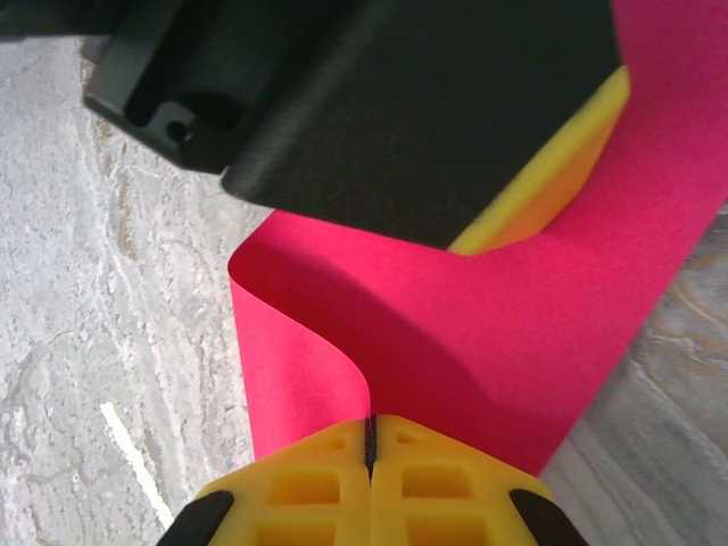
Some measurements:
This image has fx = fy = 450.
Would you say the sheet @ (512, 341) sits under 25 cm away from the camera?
yes
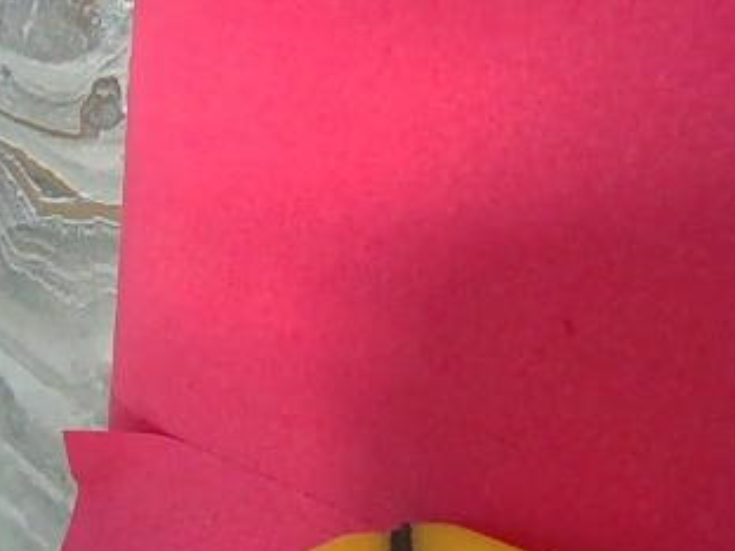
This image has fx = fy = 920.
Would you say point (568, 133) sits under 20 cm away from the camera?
yes
